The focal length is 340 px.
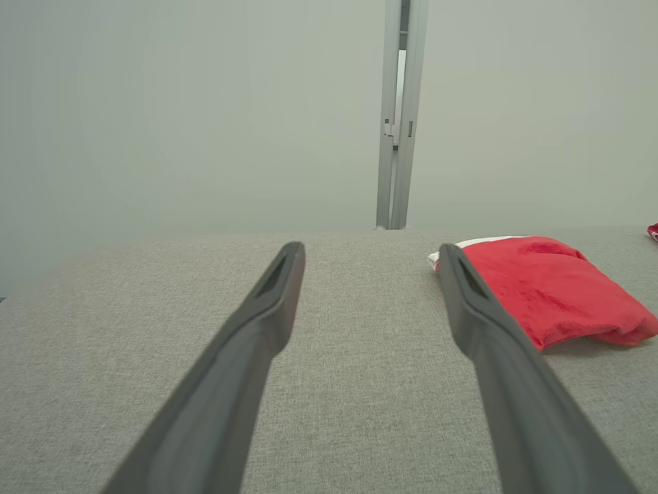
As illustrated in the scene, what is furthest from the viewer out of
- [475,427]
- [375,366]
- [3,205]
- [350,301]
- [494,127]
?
[3,205]

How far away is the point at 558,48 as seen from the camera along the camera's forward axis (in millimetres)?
658

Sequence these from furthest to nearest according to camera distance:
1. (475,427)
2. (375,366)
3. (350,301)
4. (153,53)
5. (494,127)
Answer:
(494,127) > (153,53) > (350,301) > (375,366) > (475,427)

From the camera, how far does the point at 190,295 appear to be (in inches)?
14.64

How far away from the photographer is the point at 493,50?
26.09 inches

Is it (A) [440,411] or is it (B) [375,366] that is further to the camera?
(B) [375,366]

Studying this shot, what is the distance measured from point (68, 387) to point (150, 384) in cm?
6.4

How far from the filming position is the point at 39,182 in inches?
30.86

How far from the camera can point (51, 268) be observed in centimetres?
47.9

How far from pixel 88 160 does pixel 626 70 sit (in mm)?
1239

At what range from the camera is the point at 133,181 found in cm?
78.8

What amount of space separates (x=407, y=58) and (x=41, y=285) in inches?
28.46

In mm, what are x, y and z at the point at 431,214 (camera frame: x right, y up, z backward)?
(265, 85, -835)

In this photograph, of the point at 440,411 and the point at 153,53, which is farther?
the point at 153,53

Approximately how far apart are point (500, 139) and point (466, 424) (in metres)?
0.716

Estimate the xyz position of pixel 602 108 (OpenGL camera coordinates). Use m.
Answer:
(0.654, 0.333, -0.715)

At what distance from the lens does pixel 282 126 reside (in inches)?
29.09

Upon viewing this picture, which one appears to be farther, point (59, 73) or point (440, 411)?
point (59, 73)

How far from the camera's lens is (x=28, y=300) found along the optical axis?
394 millimetres

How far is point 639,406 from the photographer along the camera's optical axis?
0.754 ft

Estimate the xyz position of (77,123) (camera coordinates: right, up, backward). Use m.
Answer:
(-0.530, 0.261, -0.729)

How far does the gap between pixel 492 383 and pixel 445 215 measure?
2.689ft

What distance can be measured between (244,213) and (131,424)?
2.052 feet
